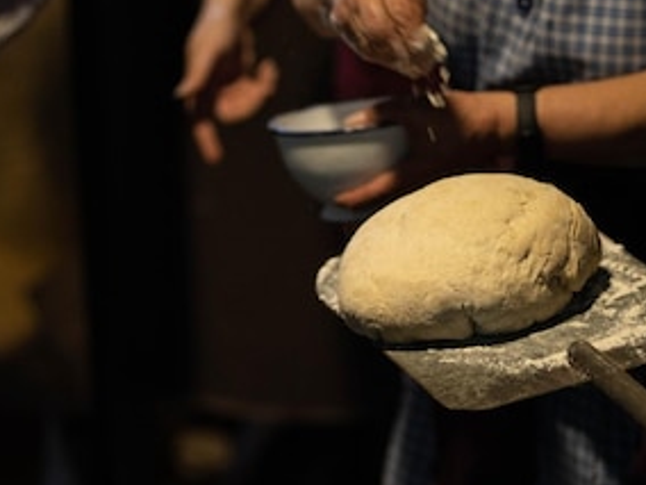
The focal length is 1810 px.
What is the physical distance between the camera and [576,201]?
1.73 meters

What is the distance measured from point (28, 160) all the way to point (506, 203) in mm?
2381

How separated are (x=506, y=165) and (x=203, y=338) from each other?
1685mm

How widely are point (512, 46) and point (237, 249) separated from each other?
4.98ft

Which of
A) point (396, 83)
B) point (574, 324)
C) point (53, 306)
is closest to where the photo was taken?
point (574, 324)

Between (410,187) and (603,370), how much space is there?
1.31ft

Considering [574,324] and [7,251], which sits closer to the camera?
[574,324]

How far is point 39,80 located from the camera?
12.6 ft

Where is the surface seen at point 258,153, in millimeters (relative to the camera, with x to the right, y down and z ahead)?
(-101, -138, 2820)

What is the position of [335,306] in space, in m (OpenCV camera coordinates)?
(0.01, 0.06, 1.69)

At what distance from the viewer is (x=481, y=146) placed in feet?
5.73

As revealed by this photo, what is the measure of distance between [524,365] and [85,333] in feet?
7.40

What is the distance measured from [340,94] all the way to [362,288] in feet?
1.43

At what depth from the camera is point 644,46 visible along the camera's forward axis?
1.79 m

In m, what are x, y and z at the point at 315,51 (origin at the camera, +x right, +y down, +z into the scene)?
(-0.01, -0.22, 2.12)

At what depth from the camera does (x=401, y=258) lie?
1.60 m

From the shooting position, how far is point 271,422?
145 inches

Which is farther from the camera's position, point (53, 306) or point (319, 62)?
point (53, 306)

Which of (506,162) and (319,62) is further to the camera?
(319,62)

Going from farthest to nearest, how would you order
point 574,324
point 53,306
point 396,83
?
1. point 53,306
2. point 396,83
3. point 574,324

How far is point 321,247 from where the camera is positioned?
8.16 feet

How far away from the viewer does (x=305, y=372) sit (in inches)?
129

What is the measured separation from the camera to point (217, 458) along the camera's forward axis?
3.96 metres
